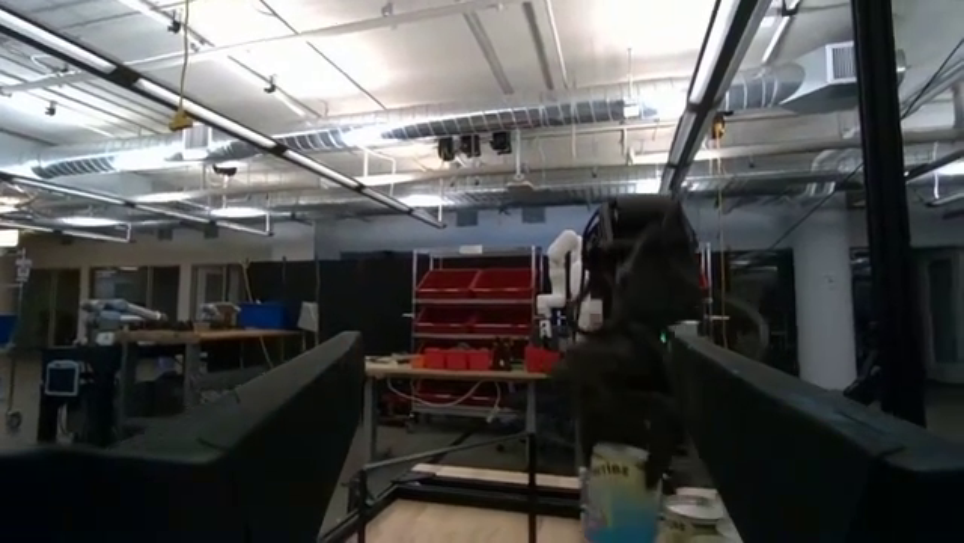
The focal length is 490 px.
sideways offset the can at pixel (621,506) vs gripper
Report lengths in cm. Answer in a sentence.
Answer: Laterally, the can at pixel (621,506) lies away from the gripper tips by 10.2 centimeters right.
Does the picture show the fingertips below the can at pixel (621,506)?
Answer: No.
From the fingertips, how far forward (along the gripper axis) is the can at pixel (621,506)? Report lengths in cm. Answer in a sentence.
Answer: Looking down the gripper's axis, the fingertips are behind the can at pixel (621,506) by 21.8 centimeters.
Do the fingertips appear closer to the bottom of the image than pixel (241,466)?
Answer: No.
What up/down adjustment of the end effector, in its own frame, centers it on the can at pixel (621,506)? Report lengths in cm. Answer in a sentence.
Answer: For the arm to point straight at the can at pixel (621,506), its up/down shift in the gripper's own frame is 26.2 centimeters down.
